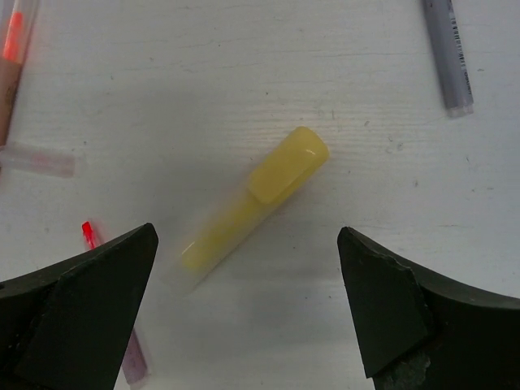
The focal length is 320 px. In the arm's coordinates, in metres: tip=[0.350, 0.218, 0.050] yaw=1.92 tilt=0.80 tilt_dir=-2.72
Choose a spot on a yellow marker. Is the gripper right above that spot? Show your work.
Yellow marker: pixel (260, 195)
Going straight down, the gripper lands at: (252, 226)
Error right in the image ~ 0.005 m
Error up in the image ~ 0.017 m
Image right, in the arm's axes = (cos(yaw), sin(yaw)) = (cos(1.92), sin(1.92)) = (-0.342, 0.940)
Image up, in the arm's axes = (-sin(yaw), cos(yaw)) = (-0.940, -0.342)
Move = error right * image right + error up * image up = 0.005 * (-0.342, 0.940) + 0.017 * (-0.940, -0.342) = (-0.018, -0.001) m
Goal = tip + move = (0.350, 0.218) + (-0.018, -0.001) = (0.332, 0.217) m
Length of the move = sqrt((-0.018)**2 + (-0.001)**2) = 0.018 m
Lined up (within 0.02 m)? 0.018 < 0.02, so yes
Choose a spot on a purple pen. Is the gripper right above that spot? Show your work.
Purple pen: pixel (133, 362)
Going straight down, the gripper lands at: (252, 226)
Error right in the image ~ -0.073 m
Error up in the image ~ -0.087 m
Image right, in the arm's axes = (cos(yaw), sin(yaw)) = (cos(1.92), sin(1.92)) = (-0.342, 0.940)
Image up, in the arm's axes = (-sin(yaw), cos(yaw)) = (-0.940, -0.342)
Move = error right * image right + error up * image up = -0.073 * (-0.342, 0.940) + (-0.087) * (-0.940, -0.342) = (0.107, -0.039) m
Goal = tip + move = (0.350, 0.218) + (0.107, -0.039) = (0.457, 0.179) m
Length of the move = sqrt(0.107**2 + (-0.039)**2) = 0.114 m
Lined up (within 0.02 m)? 0.114 >= 0.02, so no
